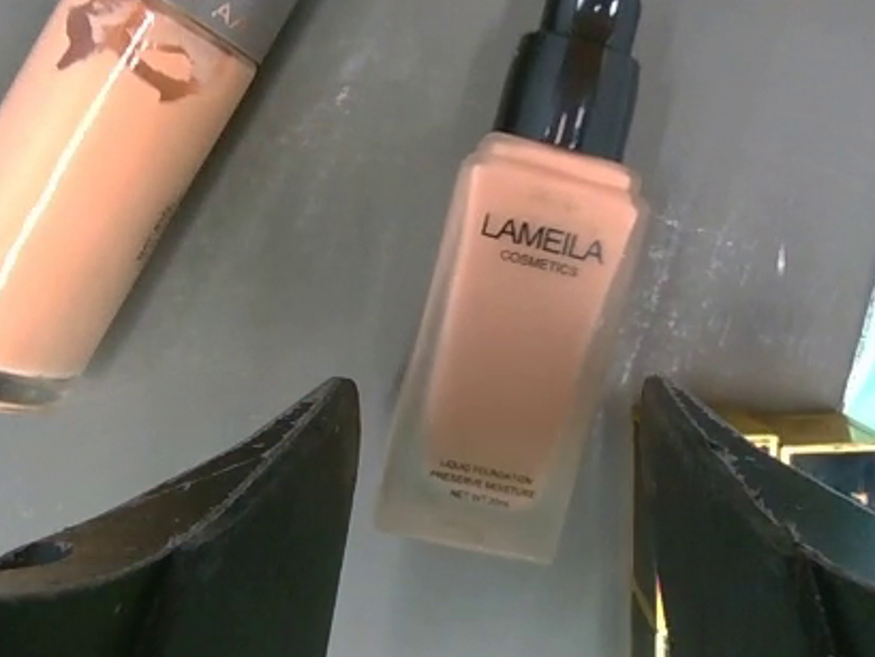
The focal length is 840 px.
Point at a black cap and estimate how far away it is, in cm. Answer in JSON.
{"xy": [570, 95], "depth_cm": 14.2}
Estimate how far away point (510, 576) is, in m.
0.17
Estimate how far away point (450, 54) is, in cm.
16.3
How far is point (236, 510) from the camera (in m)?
0.09
